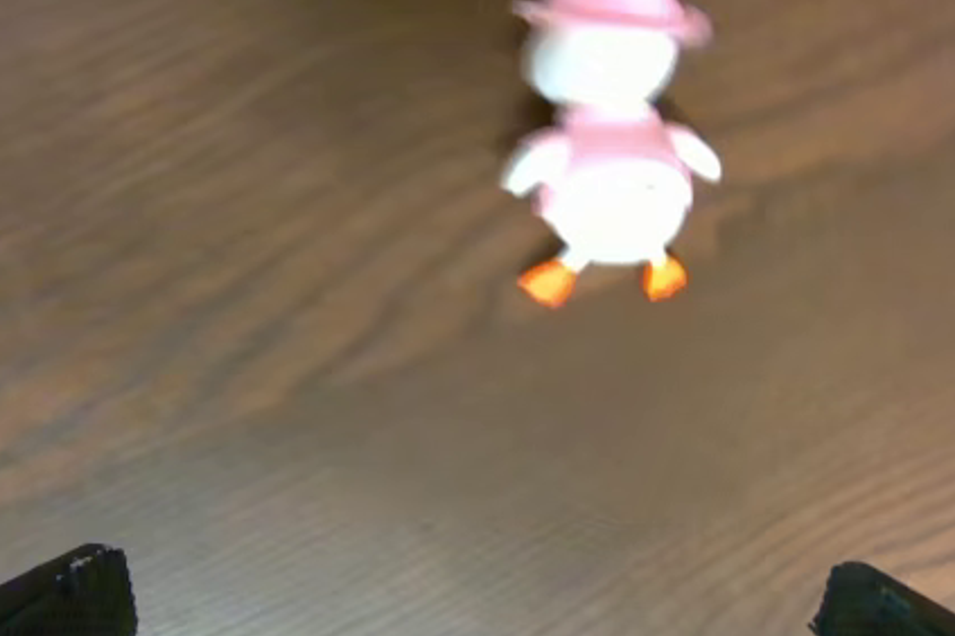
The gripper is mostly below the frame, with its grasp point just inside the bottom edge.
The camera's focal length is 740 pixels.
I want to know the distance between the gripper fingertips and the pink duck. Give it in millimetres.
185 mm
